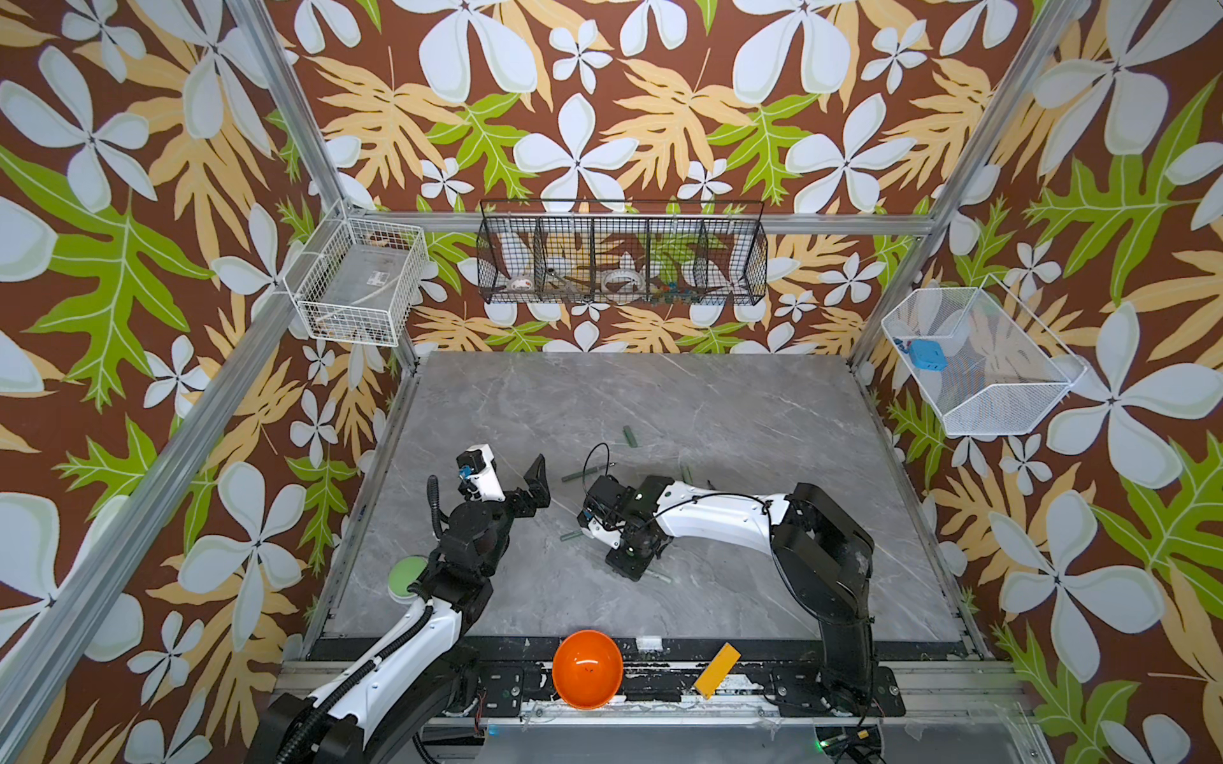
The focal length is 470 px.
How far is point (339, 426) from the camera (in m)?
0.958
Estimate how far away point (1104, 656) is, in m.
0.627
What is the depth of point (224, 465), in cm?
65.9
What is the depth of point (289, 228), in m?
0.804
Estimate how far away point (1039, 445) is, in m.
0.724
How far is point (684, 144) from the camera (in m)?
0.846
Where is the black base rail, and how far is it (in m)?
(513, 677), 0.765 m
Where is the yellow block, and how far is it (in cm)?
(724, 663), 77.4 cm
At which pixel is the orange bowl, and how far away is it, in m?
(587, 666), 0.772 m
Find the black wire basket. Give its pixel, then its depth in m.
(539, 253), 0.985 m
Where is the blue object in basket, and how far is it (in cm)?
(926, 353), 87.2 cm
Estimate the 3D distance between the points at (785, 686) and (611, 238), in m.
0.876
